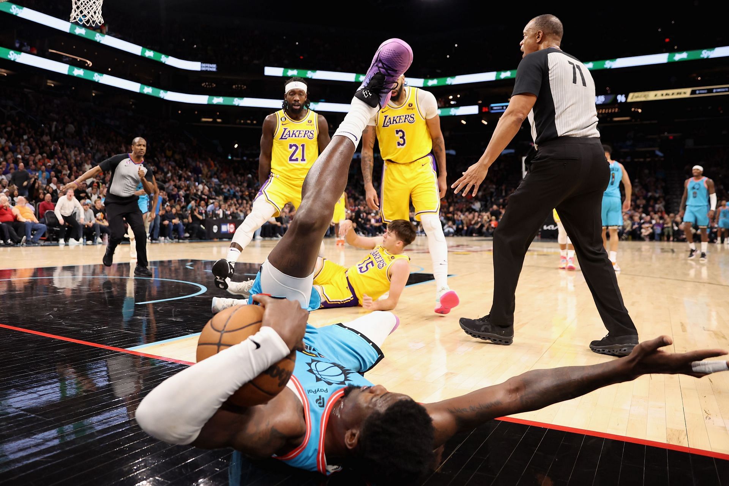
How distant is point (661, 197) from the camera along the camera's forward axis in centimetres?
2427

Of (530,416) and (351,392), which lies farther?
(530,416)

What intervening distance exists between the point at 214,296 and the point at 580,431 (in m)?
3.82

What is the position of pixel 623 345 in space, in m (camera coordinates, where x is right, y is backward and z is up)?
(1.52, -2.88, -0.60)

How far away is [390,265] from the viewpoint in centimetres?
426

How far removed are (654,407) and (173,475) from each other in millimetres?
1946

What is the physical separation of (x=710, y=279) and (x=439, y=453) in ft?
23.0

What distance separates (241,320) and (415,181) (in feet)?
10.6

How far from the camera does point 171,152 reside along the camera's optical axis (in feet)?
80.8

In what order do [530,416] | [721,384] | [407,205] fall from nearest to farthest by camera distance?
[530,416] → [721,384] → [407,205]

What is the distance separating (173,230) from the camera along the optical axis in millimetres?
15992

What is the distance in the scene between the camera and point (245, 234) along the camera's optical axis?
494 cm

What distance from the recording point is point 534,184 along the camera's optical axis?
3004 mm

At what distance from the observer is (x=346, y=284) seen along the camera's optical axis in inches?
173

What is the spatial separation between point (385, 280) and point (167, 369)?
221 cm

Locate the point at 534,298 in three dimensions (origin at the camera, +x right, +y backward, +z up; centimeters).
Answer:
(179, -513, -58)

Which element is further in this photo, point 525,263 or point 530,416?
point 525,263

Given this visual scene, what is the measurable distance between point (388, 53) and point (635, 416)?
6.73ft

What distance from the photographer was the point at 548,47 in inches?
123

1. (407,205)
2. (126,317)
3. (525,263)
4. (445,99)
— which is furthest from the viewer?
(445,99)

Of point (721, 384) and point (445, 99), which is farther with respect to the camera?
point (445, 99)

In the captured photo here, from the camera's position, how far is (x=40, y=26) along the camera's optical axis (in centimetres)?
2148

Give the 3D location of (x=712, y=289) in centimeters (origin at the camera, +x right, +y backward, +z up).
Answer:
(413, -581, -56)
